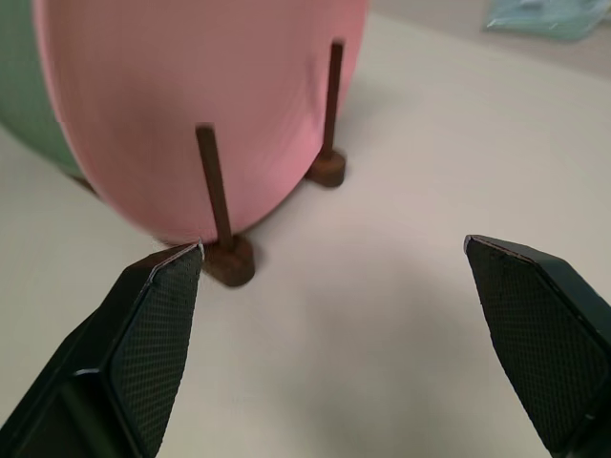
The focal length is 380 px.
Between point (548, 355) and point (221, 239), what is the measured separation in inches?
6.13

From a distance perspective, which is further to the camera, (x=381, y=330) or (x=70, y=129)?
(x=381, y=330)

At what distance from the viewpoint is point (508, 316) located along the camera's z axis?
0.267 ft

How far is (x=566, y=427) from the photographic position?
6.4 cm

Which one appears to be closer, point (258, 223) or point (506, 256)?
point (506, 256)

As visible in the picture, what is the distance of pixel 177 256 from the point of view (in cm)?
8.5

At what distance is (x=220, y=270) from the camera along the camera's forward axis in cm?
20.2

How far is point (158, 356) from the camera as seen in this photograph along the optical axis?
7.0 cm

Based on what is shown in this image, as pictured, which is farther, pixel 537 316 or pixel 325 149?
pixel 325 149

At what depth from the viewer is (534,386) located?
0.07 m

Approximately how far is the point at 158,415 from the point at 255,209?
167mm

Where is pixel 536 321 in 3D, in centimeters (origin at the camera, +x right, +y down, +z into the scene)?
(4.5, 1.8, 7.2)

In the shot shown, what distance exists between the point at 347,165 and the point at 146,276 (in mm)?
224

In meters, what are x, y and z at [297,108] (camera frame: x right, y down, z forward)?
(-0.003, -0.079, 0.247)

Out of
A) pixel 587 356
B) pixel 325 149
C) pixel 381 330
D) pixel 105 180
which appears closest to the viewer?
pixel 587 356

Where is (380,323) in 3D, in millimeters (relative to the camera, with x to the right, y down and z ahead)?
(39, 47, 188)

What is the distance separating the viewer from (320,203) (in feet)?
0.83

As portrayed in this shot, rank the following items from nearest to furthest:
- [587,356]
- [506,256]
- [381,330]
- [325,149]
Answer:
[587,356]
[506,256]
[381,330]
[325,149]

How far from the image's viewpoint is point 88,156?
0.12 metres

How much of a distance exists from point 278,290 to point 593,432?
0.16m

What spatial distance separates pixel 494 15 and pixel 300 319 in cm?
44.4

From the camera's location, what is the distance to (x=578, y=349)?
6.2cm

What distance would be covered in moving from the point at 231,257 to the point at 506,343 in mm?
146
